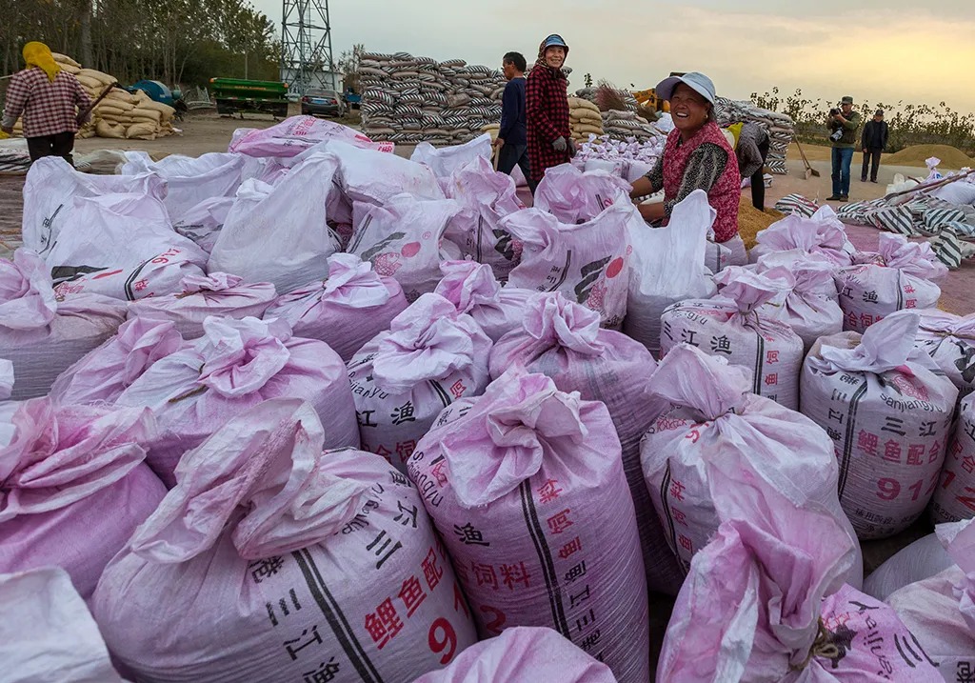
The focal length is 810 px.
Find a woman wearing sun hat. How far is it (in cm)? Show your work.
Pixel: (695, 161)
Edges: (678, 77), (734, 265)
Apparent size = sqrt((734 - 678)^2 + (265 - 77)^2) = 196 px
True size ≈ 84.8 cm
Distance = focal length * true size / apparent size = 810 * 84.8 / 196 = 350.4 cm
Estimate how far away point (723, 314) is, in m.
2.73
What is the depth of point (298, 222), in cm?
323.0
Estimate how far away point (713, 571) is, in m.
1.58
